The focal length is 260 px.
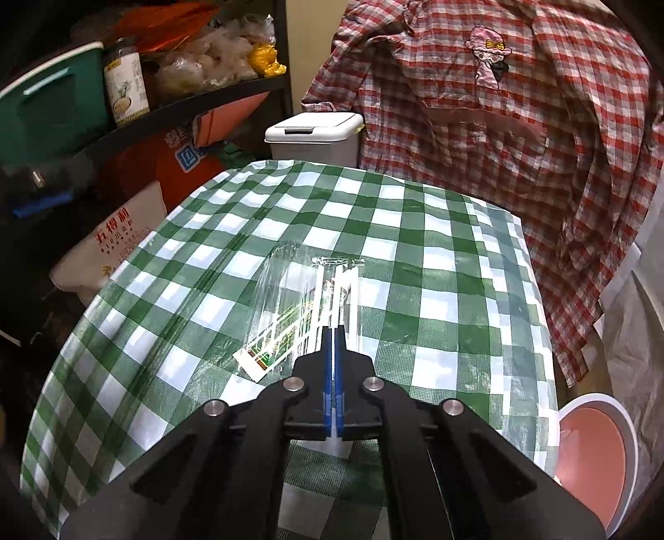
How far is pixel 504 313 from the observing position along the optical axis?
0.595ft

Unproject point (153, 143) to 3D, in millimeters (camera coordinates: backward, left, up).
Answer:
(-346, 335, 242)

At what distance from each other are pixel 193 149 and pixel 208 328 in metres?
0.445

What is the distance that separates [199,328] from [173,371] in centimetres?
4.3

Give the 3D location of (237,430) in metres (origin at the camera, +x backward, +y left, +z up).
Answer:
(-0.061, 0.028, -0.046)

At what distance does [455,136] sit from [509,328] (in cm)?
50.4

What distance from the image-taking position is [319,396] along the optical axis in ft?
0.246

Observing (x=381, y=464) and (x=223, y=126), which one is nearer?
(x=381, y=464)

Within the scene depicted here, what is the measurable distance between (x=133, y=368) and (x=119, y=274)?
0.136 m

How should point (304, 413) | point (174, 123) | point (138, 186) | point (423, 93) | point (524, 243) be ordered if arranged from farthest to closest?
point (423, 93) → point (138, 186) → point (174, 123) → point (524, 243) → point (304, 413)

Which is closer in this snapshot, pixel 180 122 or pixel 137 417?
pixel 137 417

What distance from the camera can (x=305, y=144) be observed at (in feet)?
1.593

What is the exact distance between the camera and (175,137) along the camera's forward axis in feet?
1.270

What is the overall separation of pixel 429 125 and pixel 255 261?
55.9 centimetres

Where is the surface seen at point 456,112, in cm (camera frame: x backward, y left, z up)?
(-44.7, -28.5, 36.6)

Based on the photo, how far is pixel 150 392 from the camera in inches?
5.56

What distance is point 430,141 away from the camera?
1.855ft

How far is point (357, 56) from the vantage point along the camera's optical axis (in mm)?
459

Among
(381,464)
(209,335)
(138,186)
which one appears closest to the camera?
(381,464)

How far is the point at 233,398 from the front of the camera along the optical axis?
5.79 inches

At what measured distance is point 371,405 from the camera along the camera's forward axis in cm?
7.1

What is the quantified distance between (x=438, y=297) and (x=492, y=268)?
7.8cm

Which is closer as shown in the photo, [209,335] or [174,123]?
[209,335]
